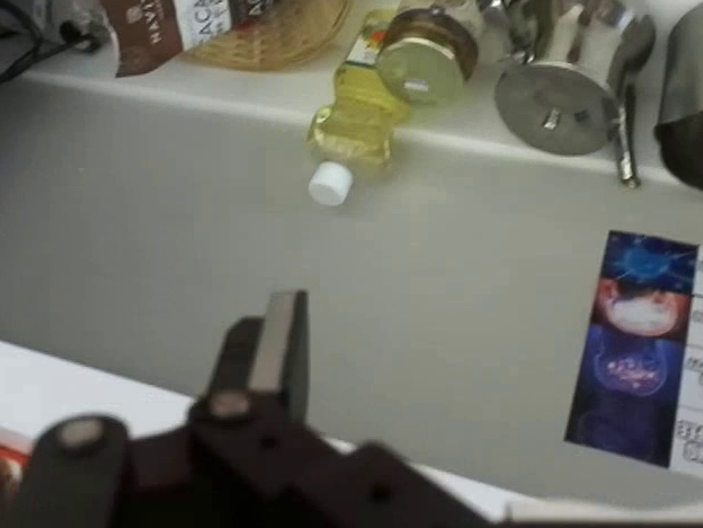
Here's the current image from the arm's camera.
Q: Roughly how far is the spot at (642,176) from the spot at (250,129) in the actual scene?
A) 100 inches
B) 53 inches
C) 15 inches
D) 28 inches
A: C
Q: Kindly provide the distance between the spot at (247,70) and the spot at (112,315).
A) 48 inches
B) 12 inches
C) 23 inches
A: B
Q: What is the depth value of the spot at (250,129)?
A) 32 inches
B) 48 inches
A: A
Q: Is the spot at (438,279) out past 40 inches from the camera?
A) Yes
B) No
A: B
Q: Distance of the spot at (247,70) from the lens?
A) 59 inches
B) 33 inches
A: B
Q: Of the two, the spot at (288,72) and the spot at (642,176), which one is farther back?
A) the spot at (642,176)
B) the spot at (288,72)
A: B
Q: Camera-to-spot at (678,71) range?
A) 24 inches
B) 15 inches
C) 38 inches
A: A
